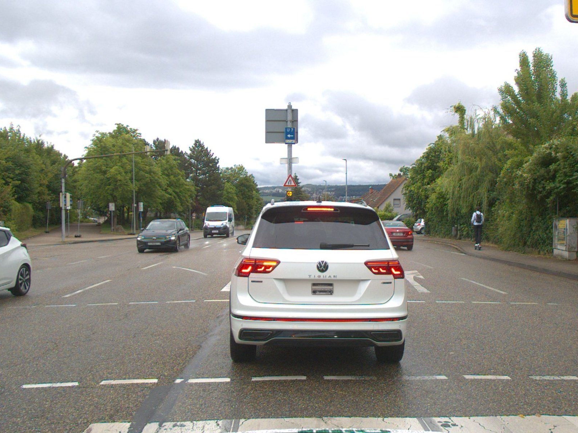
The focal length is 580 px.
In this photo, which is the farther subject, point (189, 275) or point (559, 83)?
point (559, 83)

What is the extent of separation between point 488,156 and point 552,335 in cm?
2462

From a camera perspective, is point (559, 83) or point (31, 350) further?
point (559, 83)

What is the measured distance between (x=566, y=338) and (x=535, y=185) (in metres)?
15.1

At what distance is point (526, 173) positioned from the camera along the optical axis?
2073 cm

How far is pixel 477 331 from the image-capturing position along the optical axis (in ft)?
25.6

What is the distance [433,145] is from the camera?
48.9 meters

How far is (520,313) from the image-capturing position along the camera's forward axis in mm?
9574

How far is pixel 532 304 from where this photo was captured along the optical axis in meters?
10.5

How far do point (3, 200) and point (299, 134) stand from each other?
62.4ft

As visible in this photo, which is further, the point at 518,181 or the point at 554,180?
the point at 518,181

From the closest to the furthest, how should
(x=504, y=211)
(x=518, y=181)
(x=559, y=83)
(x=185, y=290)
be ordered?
1. (x=185, y=290)
2. (x=518, y=181)
3. (x=559, y=83)
4. (x=504, y=211)

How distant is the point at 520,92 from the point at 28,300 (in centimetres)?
1985

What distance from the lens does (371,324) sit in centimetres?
531

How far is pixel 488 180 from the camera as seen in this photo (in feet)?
102

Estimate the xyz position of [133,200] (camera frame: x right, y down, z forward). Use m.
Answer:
(-17.50, -1.79, 66.69)

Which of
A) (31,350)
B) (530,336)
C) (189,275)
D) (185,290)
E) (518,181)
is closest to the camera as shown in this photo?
(31,350)

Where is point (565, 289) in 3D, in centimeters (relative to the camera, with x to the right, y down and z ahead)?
(624, 158, 1294)

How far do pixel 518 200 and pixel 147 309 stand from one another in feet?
52.8

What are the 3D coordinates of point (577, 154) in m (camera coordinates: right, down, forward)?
(9.64, -1.97, 19.14)

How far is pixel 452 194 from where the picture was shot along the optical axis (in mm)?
33844

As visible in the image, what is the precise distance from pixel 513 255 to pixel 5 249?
58.8 ft

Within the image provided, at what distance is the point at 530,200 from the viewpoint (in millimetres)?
21842
